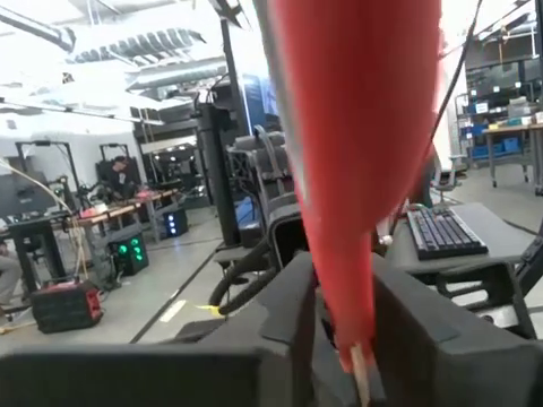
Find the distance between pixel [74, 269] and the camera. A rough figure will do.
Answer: 417 centimetres
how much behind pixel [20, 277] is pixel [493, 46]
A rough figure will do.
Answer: 84 centimetres
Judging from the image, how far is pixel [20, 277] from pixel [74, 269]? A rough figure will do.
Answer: 47 centimetres
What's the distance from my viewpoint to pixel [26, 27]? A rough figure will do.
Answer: 415 centimetres
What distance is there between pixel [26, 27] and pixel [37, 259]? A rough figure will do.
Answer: 247 centimetres
